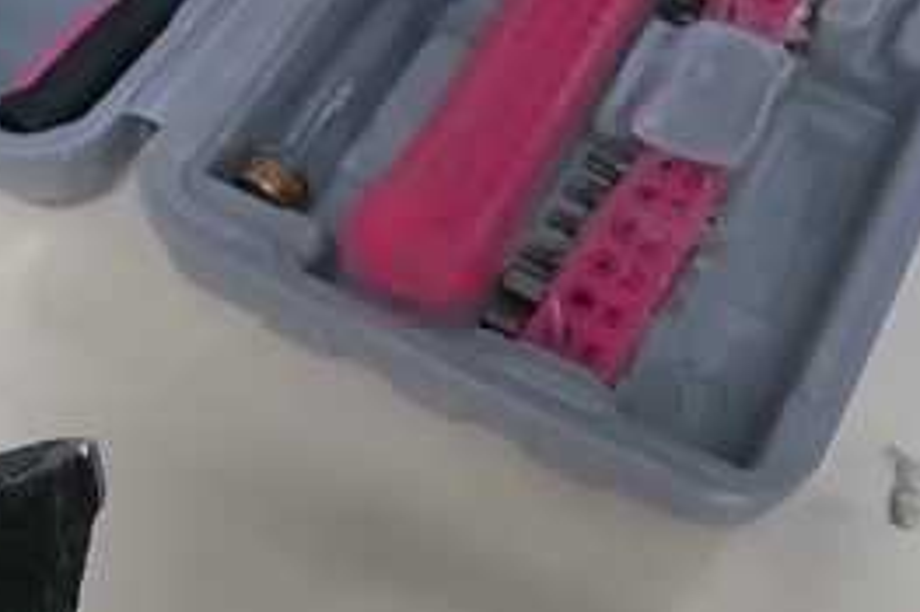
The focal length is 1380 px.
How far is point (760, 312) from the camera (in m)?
0.237
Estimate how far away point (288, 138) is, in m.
0.242
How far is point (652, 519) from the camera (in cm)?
22.3
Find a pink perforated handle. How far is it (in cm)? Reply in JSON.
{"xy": [428, 229], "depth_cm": 22.4}
